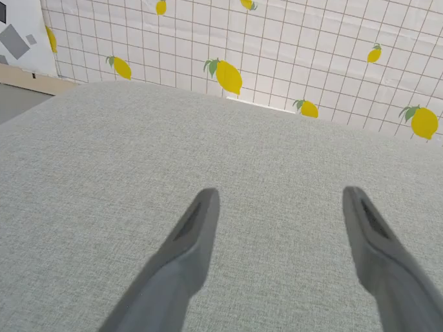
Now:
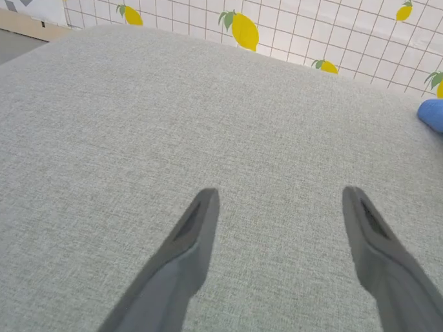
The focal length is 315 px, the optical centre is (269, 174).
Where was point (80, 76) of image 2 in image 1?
[79, 133]
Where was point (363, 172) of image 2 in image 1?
[337, 209]
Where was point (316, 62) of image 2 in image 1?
[296, 103]
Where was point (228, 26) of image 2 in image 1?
[212, 73]
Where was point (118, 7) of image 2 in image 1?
[107, 58]
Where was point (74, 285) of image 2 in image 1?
[83, 327]
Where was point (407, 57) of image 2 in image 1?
[380, 94]
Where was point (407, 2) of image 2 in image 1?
[376, 45]
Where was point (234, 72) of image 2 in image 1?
[219, 122]
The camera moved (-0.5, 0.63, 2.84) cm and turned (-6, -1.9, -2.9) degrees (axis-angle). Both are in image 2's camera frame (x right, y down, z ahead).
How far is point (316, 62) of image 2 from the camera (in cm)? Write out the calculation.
Match in image 1: (296, 103)
Lens distortion: small
With the camera's turn undone = (296, 103) rotated by (6, 1.9, 2.9) degrees = (312, 69)
Shift in y = 69 - 62 = 7 px, too small to triangulate
Depth: about 85.6 cm
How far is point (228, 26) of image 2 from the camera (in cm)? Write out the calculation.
Match in image 1: (212, 73)
Lens distortion: small
With the camera's turn undone = (212, 73) rotated by (6, 1.9, 2.9) degrees = (227, 33)
Shift in y = 33 - 26 = 7 px, too small to triangulate
Depth: about 85.0 cm
